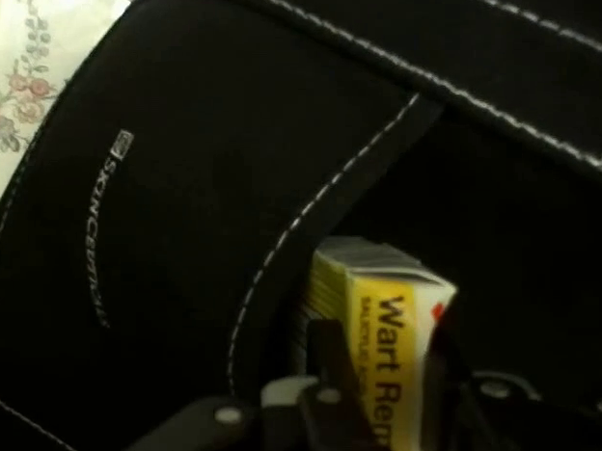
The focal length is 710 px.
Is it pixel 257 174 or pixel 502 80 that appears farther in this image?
pixel 257 174

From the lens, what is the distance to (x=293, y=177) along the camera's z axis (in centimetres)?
21.0

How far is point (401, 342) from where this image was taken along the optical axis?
153 millimetres

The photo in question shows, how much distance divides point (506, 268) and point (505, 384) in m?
0.073

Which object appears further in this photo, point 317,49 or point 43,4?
point 43,4

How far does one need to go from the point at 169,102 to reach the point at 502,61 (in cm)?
10.9

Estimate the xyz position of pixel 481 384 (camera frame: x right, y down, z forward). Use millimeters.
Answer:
(33, 30, 131)

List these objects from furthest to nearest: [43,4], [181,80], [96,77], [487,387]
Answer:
[43,4]
[96,77]
[181,80]
[487,387]

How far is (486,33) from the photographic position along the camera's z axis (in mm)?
195

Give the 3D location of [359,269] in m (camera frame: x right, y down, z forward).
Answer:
(0.013, 0.010, 0.163)

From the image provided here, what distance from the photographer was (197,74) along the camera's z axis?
0.238m

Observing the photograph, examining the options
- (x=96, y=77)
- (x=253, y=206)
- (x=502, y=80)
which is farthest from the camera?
(x=96, y=77)

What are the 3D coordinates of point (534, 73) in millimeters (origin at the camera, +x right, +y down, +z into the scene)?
(58, -38, 187)

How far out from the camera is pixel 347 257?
17.7cm

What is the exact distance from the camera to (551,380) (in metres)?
0.200

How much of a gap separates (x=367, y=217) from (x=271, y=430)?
0.353 ft

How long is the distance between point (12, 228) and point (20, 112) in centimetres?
9.5

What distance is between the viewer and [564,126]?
181mm

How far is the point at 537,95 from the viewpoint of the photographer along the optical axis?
0.608 feet

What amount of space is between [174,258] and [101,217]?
0.040m

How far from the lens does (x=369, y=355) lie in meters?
0.153

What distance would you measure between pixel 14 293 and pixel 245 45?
16.1 cm

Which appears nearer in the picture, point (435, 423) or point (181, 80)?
point (435, 423)
